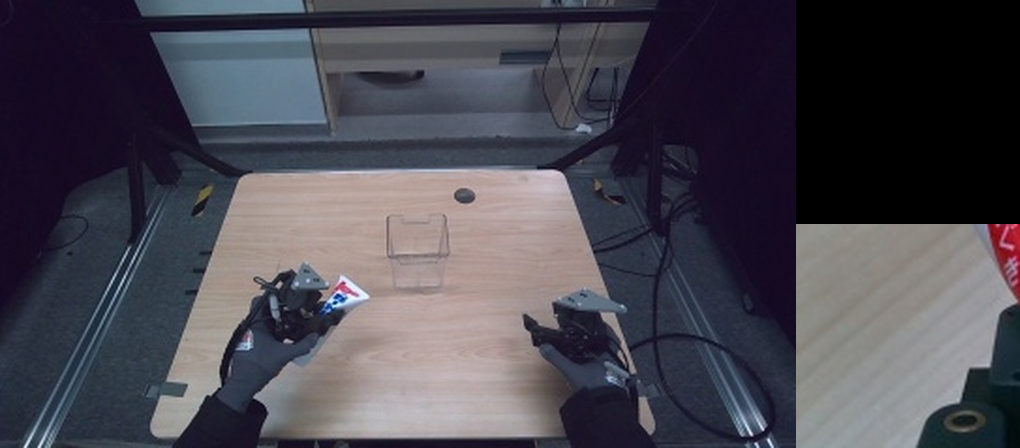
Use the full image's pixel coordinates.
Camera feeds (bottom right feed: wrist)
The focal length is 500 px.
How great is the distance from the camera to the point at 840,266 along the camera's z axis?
23.5 centimetres

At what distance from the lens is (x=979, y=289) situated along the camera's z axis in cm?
21.7

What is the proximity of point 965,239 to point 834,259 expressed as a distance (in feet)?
0.195

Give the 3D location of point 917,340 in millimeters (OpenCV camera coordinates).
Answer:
(5, 2, 216)

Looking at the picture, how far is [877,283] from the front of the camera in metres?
0.229

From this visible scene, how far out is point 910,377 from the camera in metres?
0.212

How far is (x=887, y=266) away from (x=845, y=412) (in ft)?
0.213

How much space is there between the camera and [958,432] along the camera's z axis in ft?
0.230

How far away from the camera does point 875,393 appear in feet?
0.698

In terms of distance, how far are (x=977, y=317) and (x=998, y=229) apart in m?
0.130

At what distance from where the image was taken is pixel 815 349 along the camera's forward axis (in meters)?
0.225

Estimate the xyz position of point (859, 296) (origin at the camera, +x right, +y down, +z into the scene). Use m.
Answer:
(-0.020, -0.017, 0.229)

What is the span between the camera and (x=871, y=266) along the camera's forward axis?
232 mm

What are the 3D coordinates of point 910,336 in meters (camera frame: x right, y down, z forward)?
(0.002, 0.000, 0.217)

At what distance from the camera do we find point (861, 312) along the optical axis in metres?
0.226
